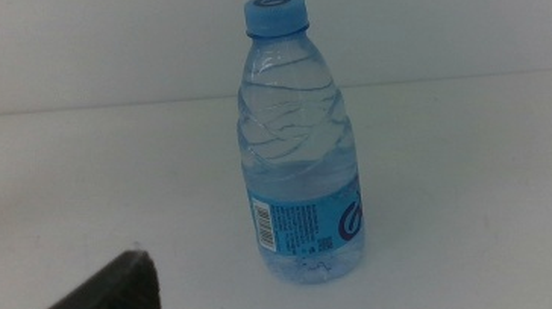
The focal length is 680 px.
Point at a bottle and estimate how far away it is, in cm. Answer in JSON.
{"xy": [296, 141], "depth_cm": 35.4}
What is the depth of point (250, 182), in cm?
37.2
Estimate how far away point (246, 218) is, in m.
0.465
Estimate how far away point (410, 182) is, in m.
0.485
